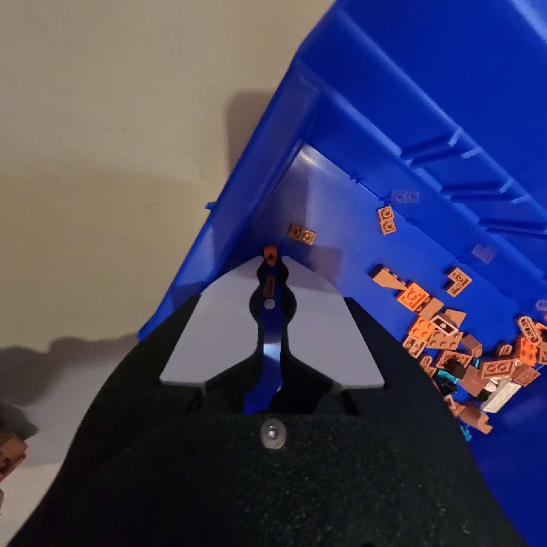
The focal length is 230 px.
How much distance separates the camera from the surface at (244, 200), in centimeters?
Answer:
~9.5 cm
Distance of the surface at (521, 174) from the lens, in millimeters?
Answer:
~65 mm
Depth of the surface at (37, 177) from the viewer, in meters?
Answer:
~0.135 m
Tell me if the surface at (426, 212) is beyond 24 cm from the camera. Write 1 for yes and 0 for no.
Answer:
0
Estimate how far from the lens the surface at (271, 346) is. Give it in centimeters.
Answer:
~17.7 cm
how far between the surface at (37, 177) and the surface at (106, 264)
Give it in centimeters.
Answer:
~6.0 cm
